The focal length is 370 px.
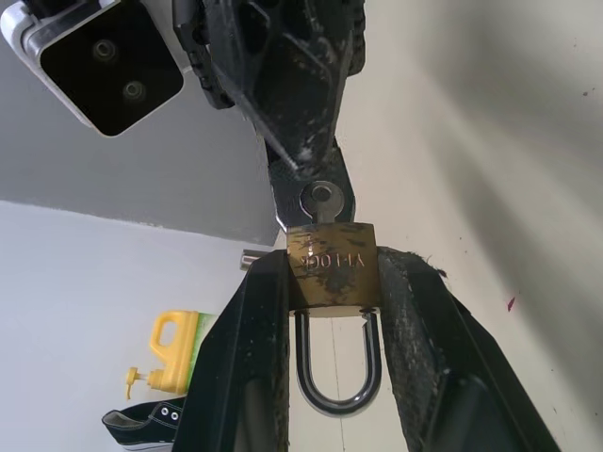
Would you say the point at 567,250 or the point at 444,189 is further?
the point at 444,189

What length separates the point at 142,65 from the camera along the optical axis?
0.462ft

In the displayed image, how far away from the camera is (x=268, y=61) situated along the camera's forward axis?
0.066m

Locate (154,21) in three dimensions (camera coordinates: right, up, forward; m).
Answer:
(-0.054, 0.076, 0.134)

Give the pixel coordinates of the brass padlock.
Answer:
(332, 265)

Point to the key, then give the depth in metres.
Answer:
(319, 200), 0.115 metres

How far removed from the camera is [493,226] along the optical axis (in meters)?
0.190

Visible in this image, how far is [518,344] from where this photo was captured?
0.165 m

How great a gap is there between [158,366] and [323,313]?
684 millimetres

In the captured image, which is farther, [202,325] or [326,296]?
[202,325]

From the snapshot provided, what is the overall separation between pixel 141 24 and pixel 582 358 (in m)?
0.202

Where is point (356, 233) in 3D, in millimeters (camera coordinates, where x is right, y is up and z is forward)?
(14, -1, 98)

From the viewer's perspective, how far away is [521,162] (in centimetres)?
17.1

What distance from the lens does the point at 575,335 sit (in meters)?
0.139

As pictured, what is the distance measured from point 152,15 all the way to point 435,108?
192 millimetres

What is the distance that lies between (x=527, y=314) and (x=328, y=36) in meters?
0.154

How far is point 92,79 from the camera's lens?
0.132 meters

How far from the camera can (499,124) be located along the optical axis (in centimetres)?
18.8

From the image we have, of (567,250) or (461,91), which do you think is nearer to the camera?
(567,250)
